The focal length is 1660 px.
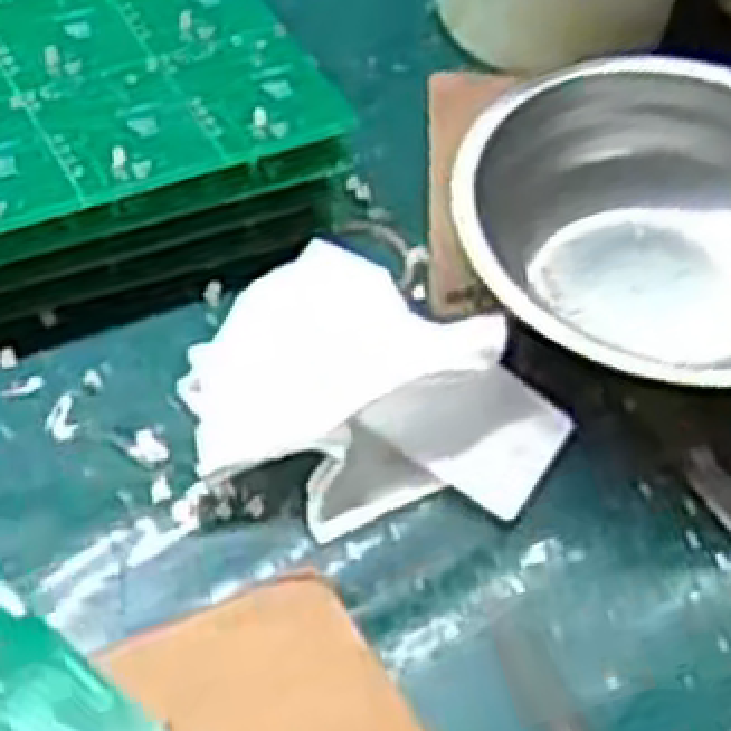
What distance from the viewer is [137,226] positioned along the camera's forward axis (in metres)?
0.494

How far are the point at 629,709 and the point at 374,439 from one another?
0.102m

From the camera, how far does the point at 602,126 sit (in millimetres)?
527

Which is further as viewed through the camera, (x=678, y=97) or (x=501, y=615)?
(x=678, y=97)

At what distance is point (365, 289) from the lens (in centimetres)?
49.9

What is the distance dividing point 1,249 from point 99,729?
211 millimetres

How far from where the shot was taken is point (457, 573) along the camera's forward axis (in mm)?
459

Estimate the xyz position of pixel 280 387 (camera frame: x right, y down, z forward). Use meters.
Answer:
(-0.024, 0.006, 0.474)

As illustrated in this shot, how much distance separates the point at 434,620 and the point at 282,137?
152 mm

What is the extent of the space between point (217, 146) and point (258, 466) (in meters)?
0.100

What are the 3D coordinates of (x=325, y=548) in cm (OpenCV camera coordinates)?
(-1.1, 5.0, 45.8)

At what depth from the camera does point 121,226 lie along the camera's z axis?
49.0 centimetres

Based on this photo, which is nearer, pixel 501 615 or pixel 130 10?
pixel 501 615

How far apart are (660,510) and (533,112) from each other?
129 millimetres

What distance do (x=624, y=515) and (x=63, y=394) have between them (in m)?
0.164

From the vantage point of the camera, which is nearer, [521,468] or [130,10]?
[521,468]

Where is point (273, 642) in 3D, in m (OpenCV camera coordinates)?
(-0.023, 0.068, 0.411)

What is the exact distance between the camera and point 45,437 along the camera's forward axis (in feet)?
1.536

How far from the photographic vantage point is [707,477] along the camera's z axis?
0.494 m

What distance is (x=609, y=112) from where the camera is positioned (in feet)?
1.733

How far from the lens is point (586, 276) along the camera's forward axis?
1.744 feet
